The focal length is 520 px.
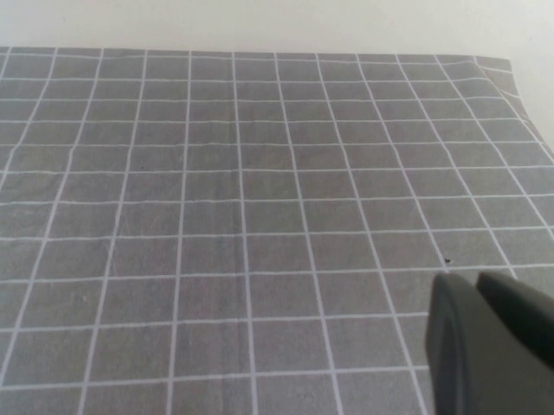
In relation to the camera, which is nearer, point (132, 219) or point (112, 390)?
point (112, 390)

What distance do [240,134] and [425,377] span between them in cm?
25.5

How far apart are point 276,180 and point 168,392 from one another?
19.3 centimetres

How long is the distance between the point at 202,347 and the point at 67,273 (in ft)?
0.322

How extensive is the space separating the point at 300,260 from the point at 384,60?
334 millimetres

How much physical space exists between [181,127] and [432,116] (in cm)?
23.5

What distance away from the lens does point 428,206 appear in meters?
0.392

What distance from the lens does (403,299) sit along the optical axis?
0.319 meters

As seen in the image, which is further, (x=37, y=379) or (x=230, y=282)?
(x=230, y=282)

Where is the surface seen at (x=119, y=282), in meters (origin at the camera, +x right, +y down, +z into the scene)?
(-0.089, 0.041, 0.311)

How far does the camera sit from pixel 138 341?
0.916 ft

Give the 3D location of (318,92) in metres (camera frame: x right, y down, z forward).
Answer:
(0.048, -0.121, 0.518)

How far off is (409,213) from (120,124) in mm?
249

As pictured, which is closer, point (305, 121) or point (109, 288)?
point (109, 288)

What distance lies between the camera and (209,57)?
21.77 inches

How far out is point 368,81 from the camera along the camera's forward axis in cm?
54.3

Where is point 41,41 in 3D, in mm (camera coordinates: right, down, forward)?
(-234, -177, 539)

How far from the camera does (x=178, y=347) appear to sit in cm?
27.8

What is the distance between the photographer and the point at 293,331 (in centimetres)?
29.2

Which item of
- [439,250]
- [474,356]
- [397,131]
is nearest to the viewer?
[474,356]

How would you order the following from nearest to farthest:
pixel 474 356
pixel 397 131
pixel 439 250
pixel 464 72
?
pixel 474 356 → pixel 439 250 → pixel 397 131 → pixel 464 72

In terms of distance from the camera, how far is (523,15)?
0.585 m

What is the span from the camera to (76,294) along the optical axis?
302 millimetres
